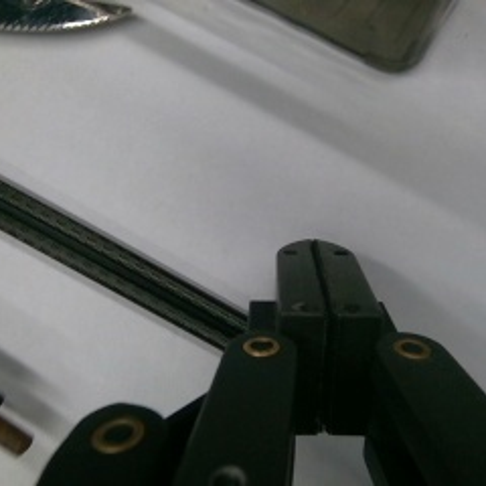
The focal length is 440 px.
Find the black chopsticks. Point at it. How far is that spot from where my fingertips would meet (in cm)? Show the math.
Where the fingertips would meet: pixel (301, 268), depth ~ 11.2 cm
Black chopsticks: pixel (41, 229), depth ~ 11.7 cm
Forward = object depth - fingertip depth = 11.7 - 11.2 = 0.5 cm
Right of the fingertips ~ -6.9 cm
Down from the fingertips ~ -1.0 cm
Total distance = sqrt(forward**2 + right**2 + down**2) = sqrt(0.5**2 + (-6.9)**2 + (-1.0)**2) = 7.0 cm
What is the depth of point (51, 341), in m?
0.108
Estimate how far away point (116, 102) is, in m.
0.127
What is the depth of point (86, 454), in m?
0.051
